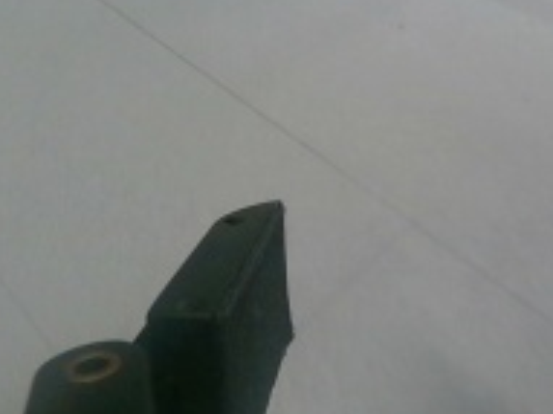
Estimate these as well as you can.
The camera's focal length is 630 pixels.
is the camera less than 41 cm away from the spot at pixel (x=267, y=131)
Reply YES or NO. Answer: YES
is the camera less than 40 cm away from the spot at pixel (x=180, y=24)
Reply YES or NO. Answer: YES
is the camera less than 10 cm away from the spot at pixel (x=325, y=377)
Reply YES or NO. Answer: NO
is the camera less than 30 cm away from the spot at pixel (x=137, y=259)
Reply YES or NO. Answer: YES
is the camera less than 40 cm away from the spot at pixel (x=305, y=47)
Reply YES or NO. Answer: YES
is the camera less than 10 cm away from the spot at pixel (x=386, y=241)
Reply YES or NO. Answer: NO
